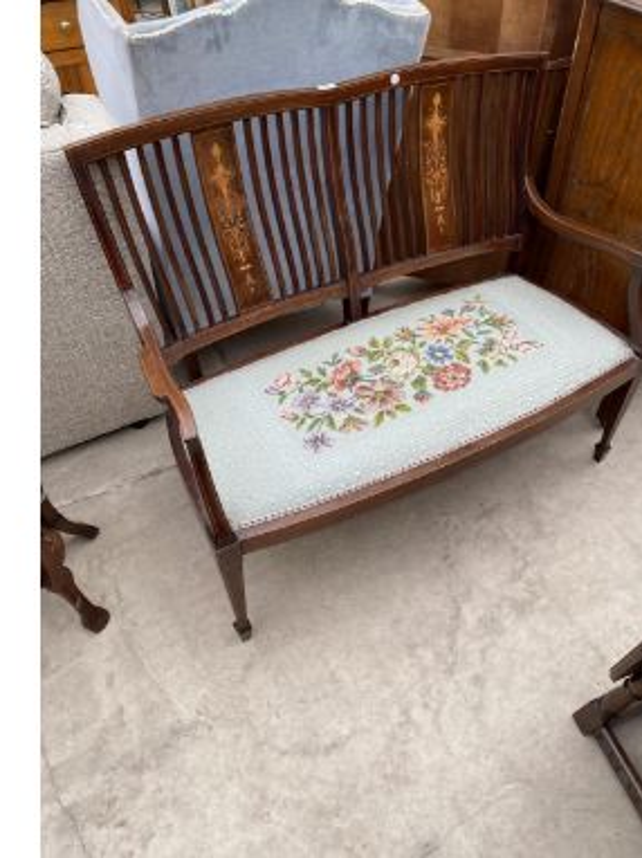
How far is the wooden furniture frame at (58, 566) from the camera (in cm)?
140.5
